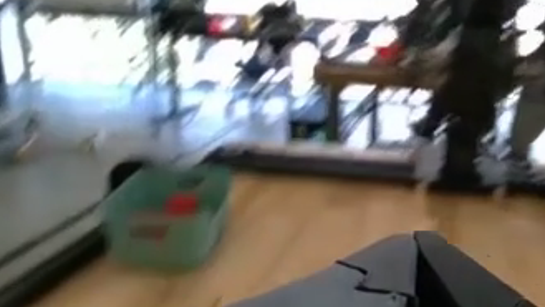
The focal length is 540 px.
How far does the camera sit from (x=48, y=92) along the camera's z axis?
485.1 centimetres

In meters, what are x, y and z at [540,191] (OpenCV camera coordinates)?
(0.371, 0.053, 0.695)

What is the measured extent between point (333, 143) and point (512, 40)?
5.609ft

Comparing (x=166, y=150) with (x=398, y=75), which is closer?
(x=398, y=75)

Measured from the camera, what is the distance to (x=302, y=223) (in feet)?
2.08

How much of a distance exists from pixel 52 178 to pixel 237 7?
206.9 cm

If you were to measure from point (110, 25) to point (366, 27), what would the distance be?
212.9 centimetres

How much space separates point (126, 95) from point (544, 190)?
14.517ft

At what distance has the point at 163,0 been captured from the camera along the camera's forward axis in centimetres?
465.7

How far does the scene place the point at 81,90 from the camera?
15.815ft

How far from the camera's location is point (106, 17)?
15.488 ft

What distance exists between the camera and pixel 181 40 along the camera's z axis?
4.68 meters

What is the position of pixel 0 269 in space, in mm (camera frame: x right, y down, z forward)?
(-1084, 472, 2360)

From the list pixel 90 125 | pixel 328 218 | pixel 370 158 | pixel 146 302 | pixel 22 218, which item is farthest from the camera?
pixel 90 125

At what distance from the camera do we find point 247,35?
4.62m

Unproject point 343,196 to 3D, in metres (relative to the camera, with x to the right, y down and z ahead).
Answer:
(0.097, 0.058, 0.716)

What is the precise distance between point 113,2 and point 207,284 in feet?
14.97

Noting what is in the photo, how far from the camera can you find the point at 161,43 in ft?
15.37

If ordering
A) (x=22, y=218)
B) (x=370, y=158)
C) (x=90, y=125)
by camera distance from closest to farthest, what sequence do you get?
(x=370, y=158) < (x=22, y=218) < (x=90, y=125)

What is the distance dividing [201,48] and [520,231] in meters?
4.27

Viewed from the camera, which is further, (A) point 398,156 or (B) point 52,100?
(B) point 52,100

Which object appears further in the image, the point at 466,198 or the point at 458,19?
the point at 466,198

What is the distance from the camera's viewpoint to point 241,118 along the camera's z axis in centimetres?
465.6
